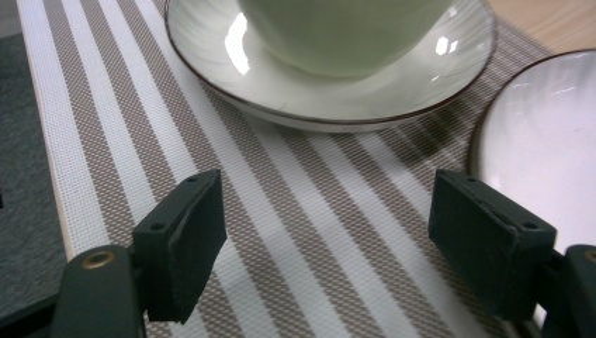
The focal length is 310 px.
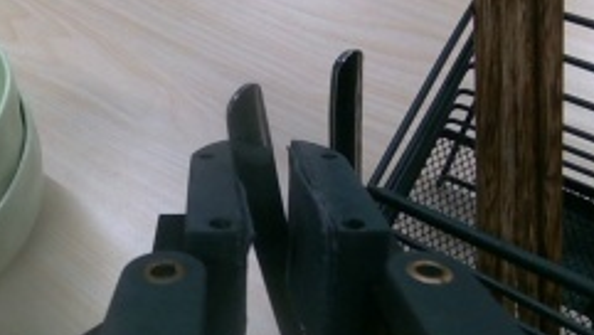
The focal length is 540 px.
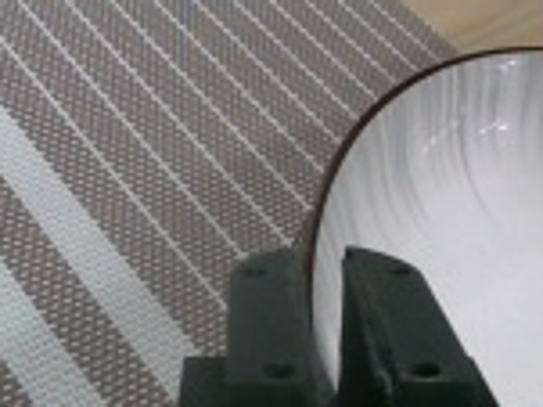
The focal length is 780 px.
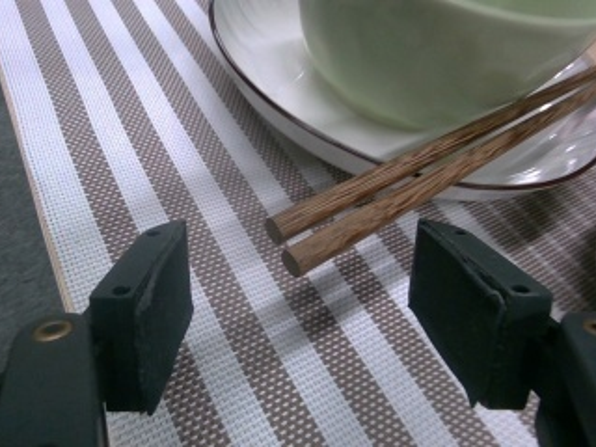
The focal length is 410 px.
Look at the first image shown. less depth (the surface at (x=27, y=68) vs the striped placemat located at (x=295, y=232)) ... The striped placemat located at (x=295, y=232)
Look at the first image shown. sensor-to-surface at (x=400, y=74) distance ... 18.8 centimetres
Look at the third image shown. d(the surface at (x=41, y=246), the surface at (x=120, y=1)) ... 9.5 centimetres
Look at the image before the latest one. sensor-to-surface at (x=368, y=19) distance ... 26.7 centimetres
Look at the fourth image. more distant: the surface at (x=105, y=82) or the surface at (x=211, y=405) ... The surface at (x=105, y=82)
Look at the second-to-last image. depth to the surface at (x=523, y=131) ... 18.6 centimetres
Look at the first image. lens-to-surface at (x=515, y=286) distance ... 6.0 centimetres
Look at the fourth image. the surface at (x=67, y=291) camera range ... 11.7 centimetres
